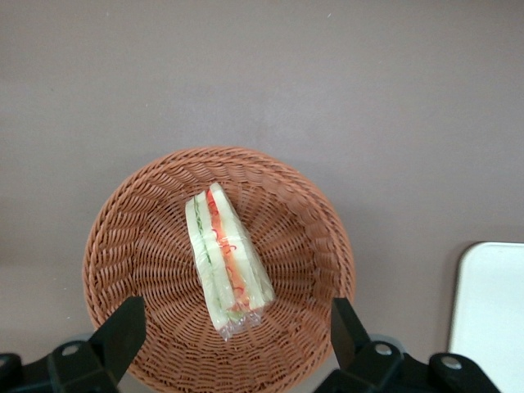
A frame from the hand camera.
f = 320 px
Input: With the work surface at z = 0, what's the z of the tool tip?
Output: I'd estimate 22.6cm.
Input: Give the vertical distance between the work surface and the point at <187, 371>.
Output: Its height is 3.2cm.
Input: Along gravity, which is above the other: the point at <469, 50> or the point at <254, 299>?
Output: It's the point at <254, 299>.
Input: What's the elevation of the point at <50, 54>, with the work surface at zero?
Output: It's 0.0cm up.
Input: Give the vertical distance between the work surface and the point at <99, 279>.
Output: Its height is 4.7cm.
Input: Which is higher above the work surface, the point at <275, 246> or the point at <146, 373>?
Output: The point at <146, 373> is higher.
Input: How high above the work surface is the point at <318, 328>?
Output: Its height is 4.3cm.
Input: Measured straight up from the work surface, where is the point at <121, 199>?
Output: It's 5.6cm up.
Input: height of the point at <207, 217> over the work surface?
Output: Its height is 6.1cm.
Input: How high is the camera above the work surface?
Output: The camera is at 38.2cm.
